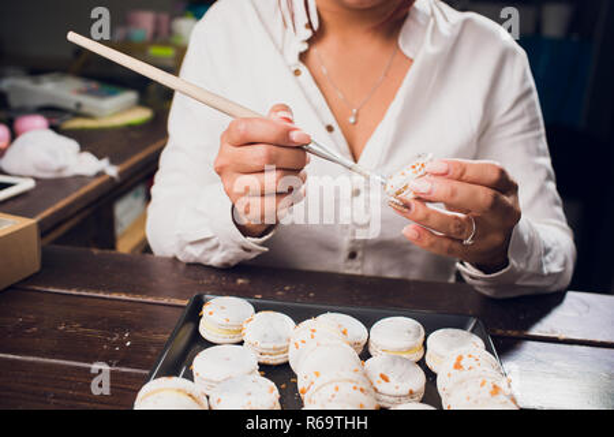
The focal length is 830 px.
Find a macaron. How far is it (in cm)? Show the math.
Position in the image: (482, 395)
Opposite edges: (442, 399), (510, 393)
Span in the image = √((510 − 442)² + (399 − 393)²) = 68 px
Physical span ≈ 4.3 cm
Depth = focal length × physical span ÷ span in the image = 830 × 4.3 ÷ 68 = 52.5 cm
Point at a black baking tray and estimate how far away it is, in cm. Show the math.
Position in the image: (302, 312)
Opposite edges: (165, 344), (487, 333)
Span in the image = √((487 − 165)² + (344 − 333)²) = 322 px
Physical span ≈ 22.9 cm
Depth = focal length × physical span ÷ span in the image = 830 × 22.9 ÷ 322 = 59.0 cm
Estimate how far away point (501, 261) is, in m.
0.690
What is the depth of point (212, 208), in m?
0.708
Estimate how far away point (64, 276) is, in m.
0.684
